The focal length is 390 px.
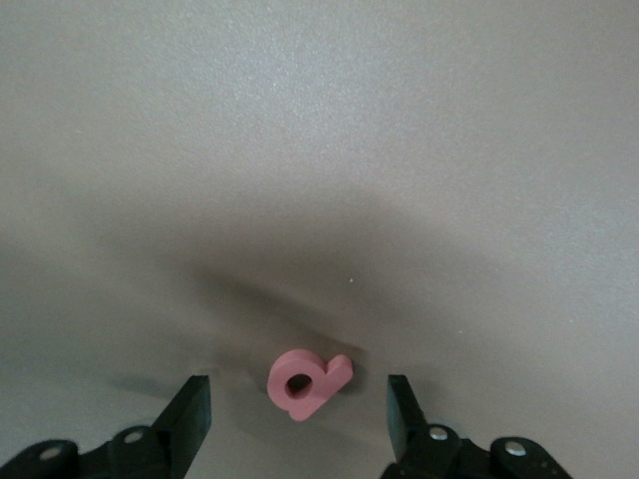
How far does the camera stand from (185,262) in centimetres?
14.8

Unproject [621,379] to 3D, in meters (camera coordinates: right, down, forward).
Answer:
(0.132, 0.060, 0.170)

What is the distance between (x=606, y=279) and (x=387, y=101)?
117 millimetres

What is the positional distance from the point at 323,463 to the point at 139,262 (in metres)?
0.117

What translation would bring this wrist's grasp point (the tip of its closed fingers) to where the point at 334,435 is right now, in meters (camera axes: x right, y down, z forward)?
(0.016, 0.021, 0.003)

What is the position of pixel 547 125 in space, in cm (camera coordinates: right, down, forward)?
(8.5, -4.5, 14.4)

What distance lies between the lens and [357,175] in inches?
5.69

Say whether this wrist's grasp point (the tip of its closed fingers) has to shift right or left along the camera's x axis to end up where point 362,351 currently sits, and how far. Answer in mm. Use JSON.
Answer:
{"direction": "right", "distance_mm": 27}

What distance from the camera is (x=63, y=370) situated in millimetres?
154

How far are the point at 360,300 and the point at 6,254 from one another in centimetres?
13.5

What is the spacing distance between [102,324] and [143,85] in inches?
3.62

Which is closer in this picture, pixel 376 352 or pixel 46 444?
pixel 46 444

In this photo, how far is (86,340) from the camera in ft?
0.499

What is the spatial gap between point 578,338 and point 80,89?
0.714ft

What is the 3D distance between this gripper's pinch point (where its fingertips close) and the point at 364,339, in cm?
3.6

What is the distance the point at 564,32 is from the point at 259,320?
0.511ft

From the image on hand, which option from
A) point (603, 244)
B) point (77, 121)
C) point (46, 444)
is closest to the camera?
point (46, 444)

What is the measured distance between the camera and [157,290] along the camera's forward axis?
14.9cm

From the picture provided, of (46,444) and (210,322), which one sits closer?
(46,444)

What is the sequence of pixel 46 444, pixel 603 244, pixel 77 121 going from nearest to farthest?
1. pixel 46 444
2. pixel 77 121
3. pixel 603 244

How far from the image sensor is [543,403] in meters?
0.170

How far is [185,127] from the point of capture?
13.8 centimetres

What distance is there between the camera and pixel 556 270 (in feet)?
0.515

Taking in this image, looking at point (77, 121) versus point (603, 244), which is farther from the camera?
point (603, 244)

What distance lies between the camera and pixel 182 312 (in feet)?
0.498

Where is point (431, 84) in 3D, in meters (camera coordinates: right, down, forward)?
(0.039, -0.058, 0.139)

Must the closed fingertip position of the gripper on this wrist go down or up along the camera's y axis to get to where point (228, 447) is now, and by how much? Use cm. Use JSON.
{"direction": "down", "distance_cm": 2.6}
